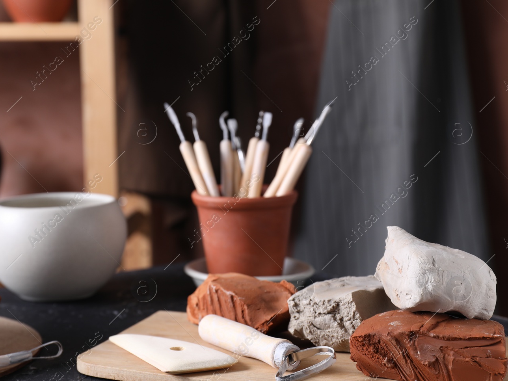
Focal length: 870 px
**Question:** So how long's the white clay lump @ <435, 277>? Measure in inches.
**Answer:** The estimate for the length of the white clay lump @ <435, 277> is 3.4in.

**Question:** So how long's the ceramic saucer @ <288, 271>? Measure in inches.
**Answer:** The estimate for the length of the ceramic saucer @ <288, 271> is 5.1in.

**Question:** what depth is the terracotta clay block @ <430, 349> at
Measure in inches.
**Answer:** The range from the camera to the terracotta clay block @ <430, 349> is 24.0in.

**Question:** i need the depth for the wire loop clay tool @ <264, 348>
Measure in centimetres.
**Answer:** The wire loop clay tool @ <264, 348> has a depth from the camera of 64.1cm.

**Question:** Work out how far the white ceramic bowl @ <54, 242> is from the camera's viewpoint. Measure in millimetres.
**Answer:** Looking through the camera, the white ceramic bowl @ <54, 242> is about 800mm away.

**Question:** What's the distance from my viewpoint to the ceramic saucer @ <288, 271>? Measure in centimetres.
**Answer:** The ceramic saucer @ <288, 271> appears at a camera distance of 86.9cm.

